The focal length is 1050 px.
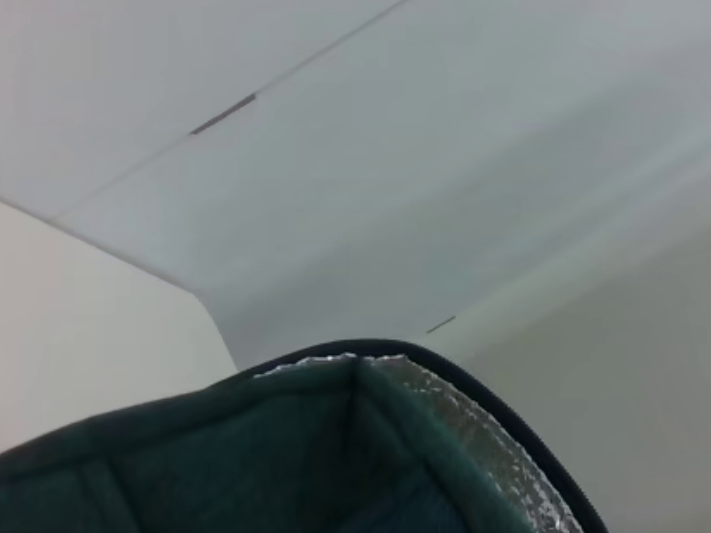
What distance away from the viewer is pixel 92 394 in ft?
1.79

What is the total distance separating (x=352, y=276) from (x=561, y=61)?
11.69 inches

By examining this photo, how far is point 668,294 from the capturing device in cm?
140.4

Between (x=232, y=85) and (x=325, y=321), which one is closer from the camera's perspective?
(x=232, y=85)

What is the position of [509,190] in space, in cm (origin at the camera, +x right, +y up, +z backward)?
(13.4, 6.6, -91.4)

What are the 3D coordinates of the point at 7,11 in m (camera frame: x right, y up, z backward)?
(-0.141, 0.104, -0.445)

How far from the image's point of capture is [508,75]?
2.318 feet

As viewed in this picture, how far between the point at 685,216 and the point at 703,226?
0.391 ft

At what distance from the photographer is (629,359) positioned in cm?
140.1

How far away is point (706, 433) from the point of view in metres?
1.37

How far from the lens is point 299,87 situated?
0.60 meters

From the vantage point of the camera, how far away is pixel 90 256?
0.66m

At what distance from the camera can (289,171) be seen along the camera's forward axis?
0.69 meters

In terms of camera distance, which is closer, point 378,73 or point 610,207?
point 378,73

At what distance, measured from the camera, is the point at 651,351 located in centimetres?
139.8

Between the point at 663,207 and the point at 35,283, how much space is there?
2.729 feet

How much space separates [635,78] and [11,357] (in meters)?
0.53

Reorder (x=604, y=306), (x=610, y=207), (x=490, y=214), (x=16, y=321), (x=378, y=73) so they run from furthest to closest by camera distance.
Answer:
1. (x=604, y=306)
2. (x=610, y=207)
3. (x=490, y=214)
4. (x=378, y=73)
5. (x=16, y=321)

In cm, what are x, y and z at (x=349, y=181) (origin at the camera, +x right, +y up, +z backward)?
(-0.4, 6.0, -75.1)

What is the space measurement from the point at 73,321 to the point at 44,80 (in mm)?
140

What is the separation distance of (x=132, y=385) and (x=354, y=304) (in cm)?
42.0

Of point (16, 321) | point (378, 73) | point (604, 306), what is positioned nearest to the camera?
point (16, 321)

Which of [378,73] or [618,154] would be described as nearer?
[378,73]
